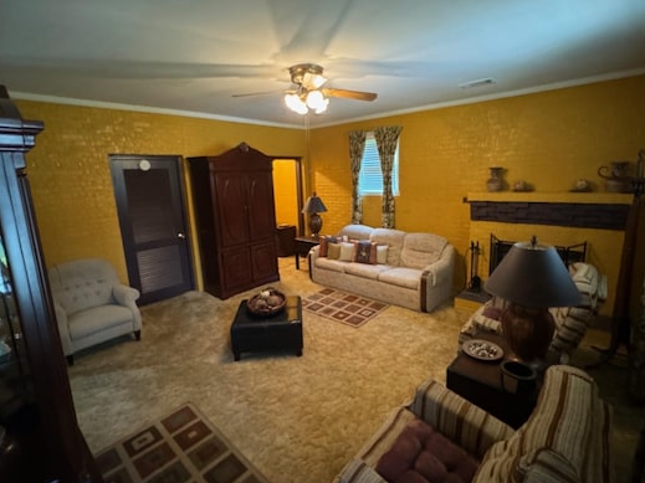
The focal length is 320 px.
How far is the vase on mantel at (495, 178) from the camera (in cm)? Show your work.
Opposite edges: (495, 166), (495, 192)
Real size ≈ 35.4 cm
Size in pixels = 192 − 166 = 26 px
Depth = focal length × real size / size in pixels = 320 × 35.4 / 26 = 435.7 cm
